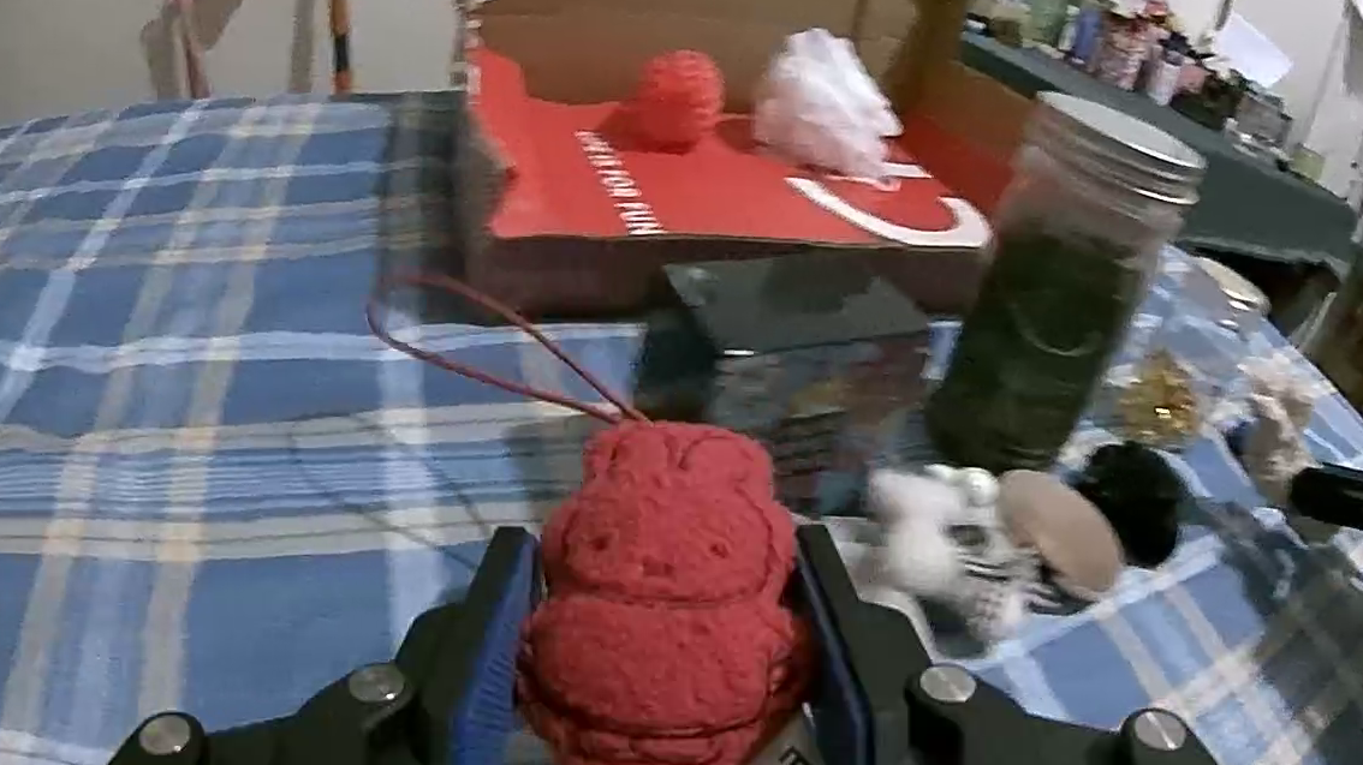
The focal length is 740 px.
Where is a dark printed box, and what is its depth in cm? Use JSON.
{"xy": [779, 356], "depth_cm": 16.3}
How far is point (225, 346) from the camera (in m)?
0.22
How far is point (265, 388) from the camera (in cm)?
21.1
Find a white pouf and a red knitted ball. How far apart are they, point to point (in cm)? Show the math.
White pouf: pixel (827, 103), depth ≈ 41.4 cm
Red knitted ball: pixel (683, 97), depth ≈ 39.1 cm
Offset across the image ≈ 8.7 cm
Depth offset = 41.4 − 39.1 = 2.3 cm
Total distance = √(offset across the image² + depth offset²) = √(8.7² + 2.3²) = 9.0 cm
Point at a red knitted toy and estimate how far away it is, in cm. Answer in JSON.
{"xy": [665, 632], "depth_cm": 9.1}
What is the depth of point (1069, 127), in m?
0.18
